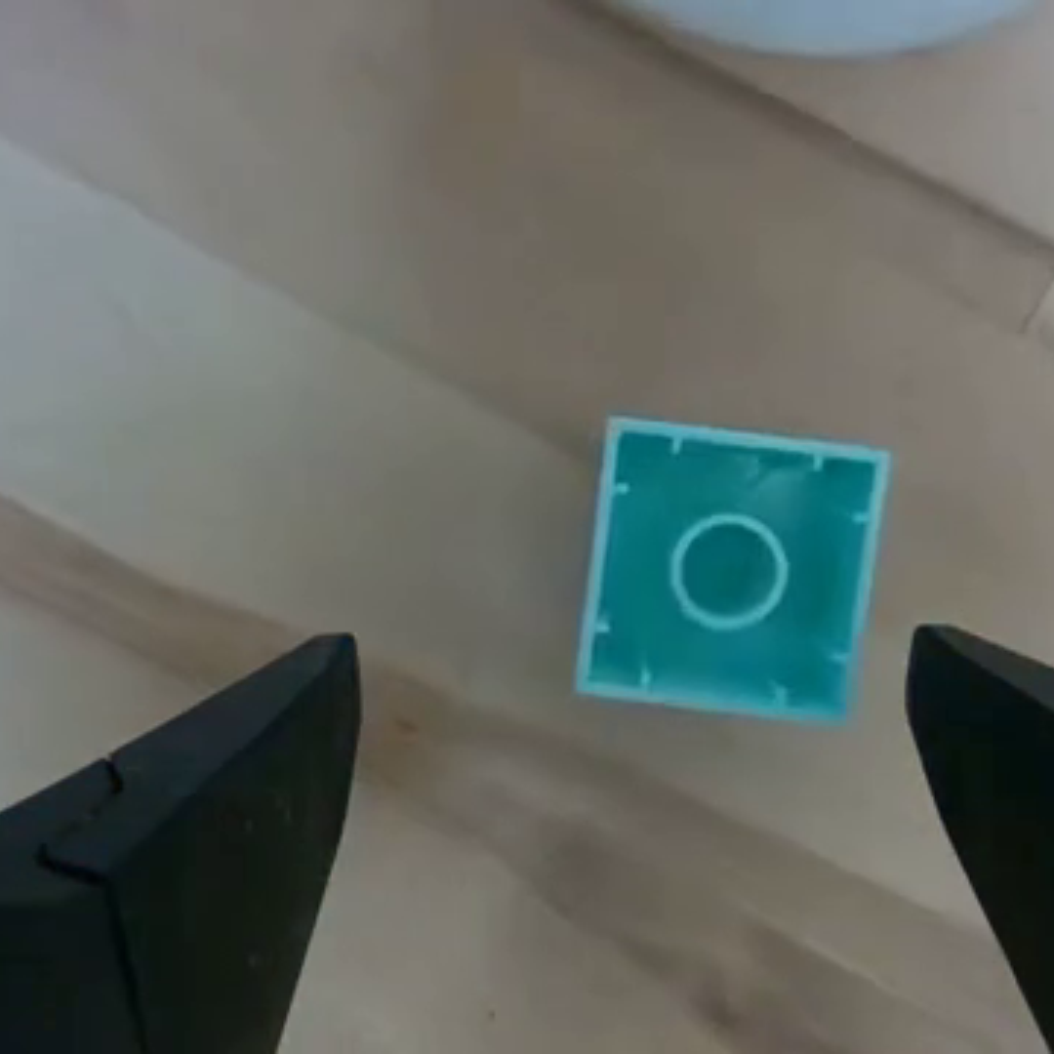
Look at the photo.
- the small teal plastic block width (real): 3.2 cm
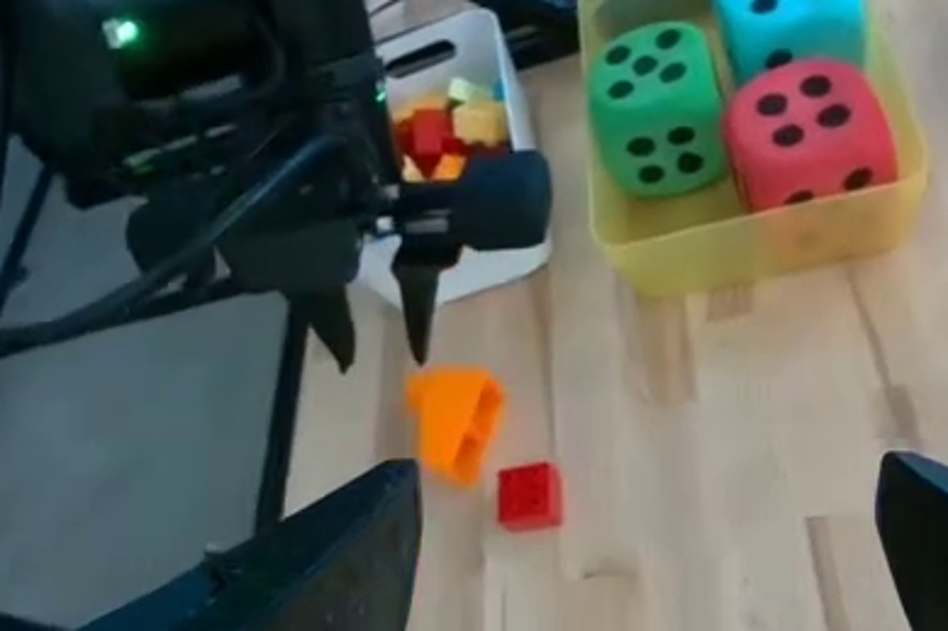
- the green die at (654, 98) width (real): 7.7 cm
